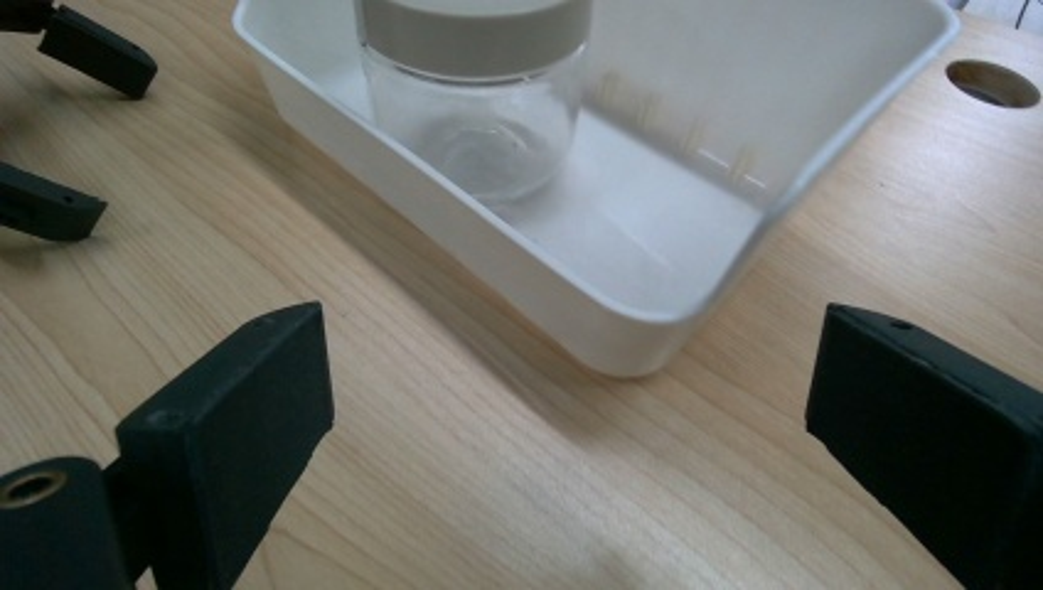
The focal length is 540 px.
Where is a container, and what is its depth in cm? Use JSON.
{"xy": [473, 62], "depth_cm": 15.5}
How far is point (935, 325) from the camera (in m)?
0.206
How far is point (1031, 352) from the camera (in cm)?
20.1
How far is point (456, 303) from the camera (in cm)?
20.1
